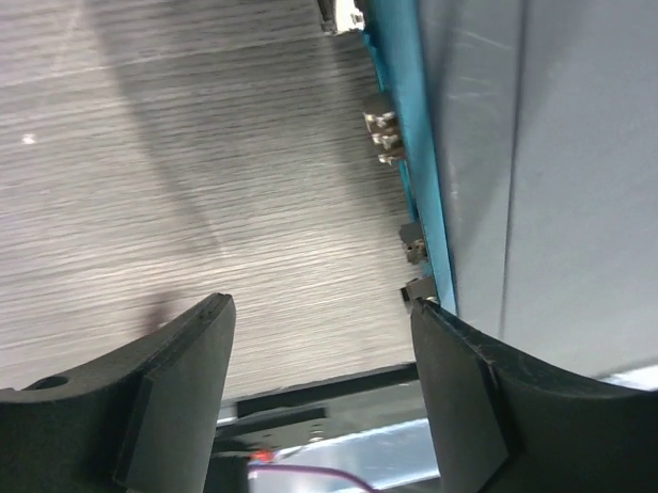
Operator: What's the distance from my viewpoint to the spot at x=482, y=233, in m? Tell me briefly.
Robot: Close to 0.104 m.
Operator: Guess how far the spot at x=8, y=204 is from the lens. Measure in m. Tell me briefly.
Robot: Its depth is about 0.124 m.
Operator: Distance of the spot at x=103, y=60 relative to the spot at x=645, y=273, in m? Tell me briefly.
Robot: My estimate is 0.175 m.
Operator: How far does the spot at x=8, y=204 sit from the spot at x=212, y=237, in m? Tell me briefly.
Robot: About 0.061 m apart.
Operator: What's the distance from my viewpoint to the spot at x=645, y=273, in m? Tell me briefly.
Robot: The camera is 0.141 m from the spot at x=645, y=273.
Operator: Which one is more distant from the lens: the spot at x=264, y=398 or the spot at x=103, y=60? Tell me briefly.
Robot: The spot at x=264, y=398 is further.
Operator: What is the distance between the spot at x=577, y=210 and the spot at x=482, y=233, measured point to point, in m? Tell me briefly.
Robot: Estimated: 0.025 m.
